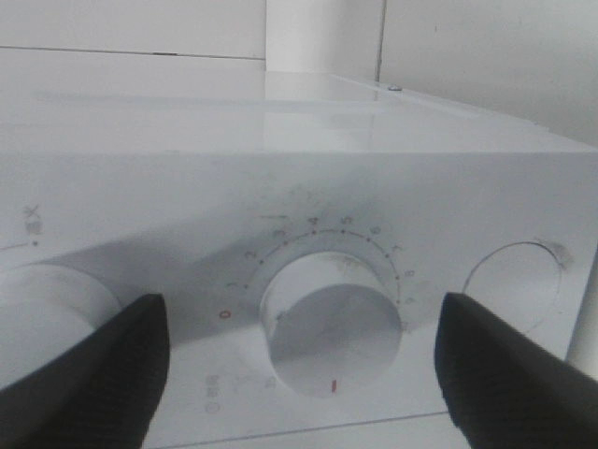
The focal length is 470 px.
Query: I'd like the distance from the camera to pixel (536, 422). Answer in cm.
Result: 8 centimeters
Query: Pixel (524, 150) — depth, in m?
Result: 0.14 meters
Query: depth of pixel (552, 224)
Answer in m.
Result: 0.15 meters
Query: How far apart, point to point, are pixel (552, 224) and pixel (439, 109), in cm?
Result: 10 centimeters
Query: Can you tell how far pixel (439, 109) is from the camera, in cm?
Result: 22 centimeters
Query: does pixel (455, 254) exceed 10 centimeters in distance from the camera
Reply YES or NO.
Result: YES
